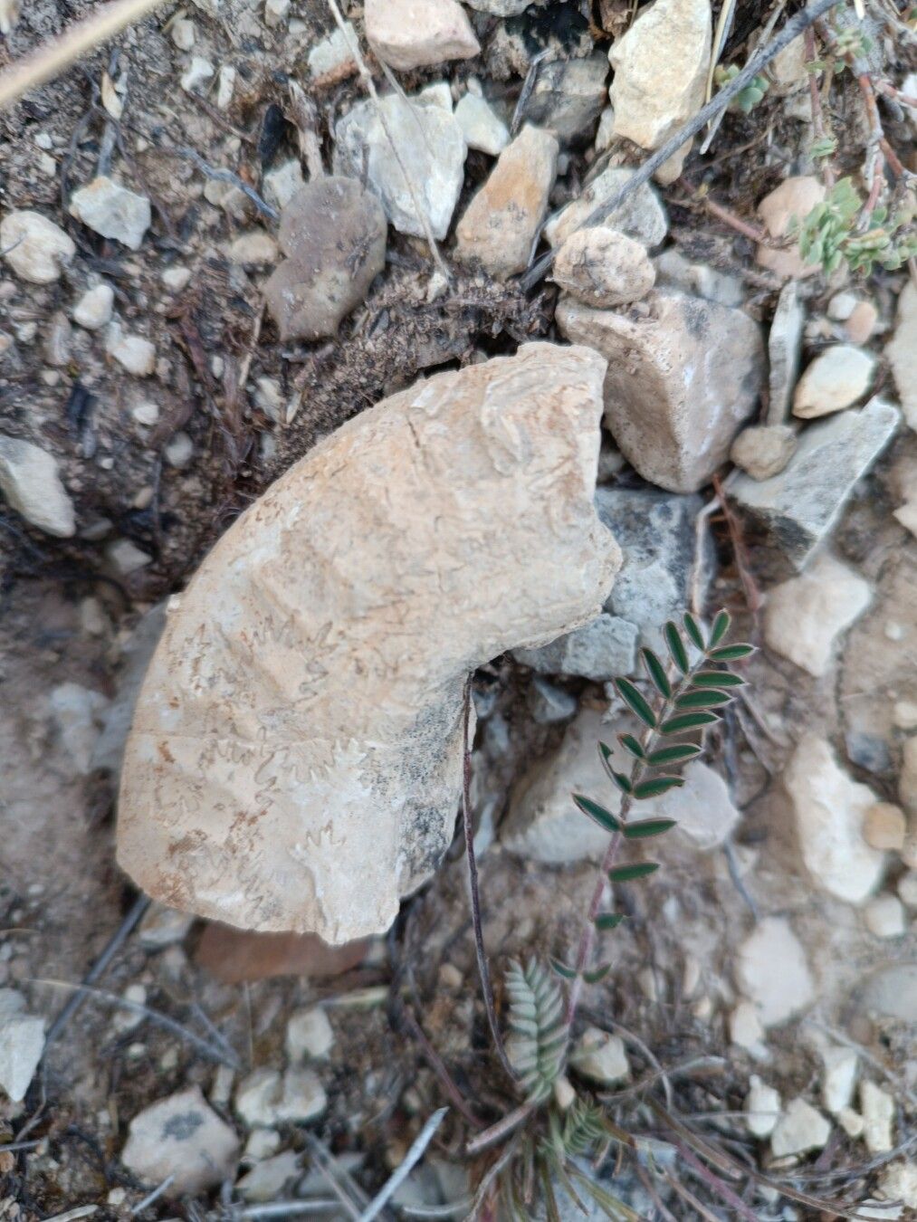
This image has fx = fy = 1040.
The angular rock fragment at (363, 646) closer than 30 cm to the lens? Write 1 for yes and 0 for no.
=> 1
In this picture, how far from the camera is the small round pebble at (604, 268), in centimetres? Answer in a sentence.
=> That's 16.8 cm.
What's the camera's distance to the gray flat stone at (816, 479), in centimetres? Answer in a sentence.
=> I'd estimate 18.0 cm.
